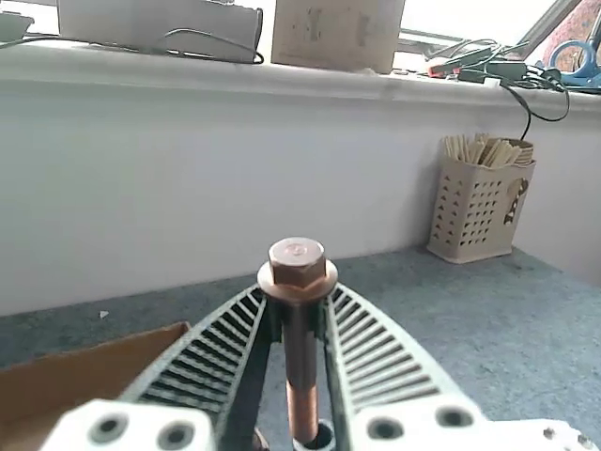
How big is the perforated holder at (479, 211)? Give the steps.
True span ~ 15.3 cm
Edge pixels: (470, 260), (488, 167)
Span in pixels = sqrt((488 - 470)**2 + (260 - 167)**2) = 95 px
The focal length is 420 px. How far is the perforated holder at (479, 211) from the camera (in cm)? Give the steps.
Depth = focal length * true span / span in pixels = 420 * 15.3 / 95 = 67.6 cm
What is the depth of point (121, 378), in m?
0.36
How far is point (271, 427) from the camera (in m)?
0.35
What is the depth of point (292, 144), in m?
0.52
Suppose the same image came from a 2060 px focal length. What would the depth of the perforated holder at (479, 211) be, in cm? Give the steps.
Depth = focal length * true span / span in pixels = 2060 * 15.3 / 95 = 331.8 cm
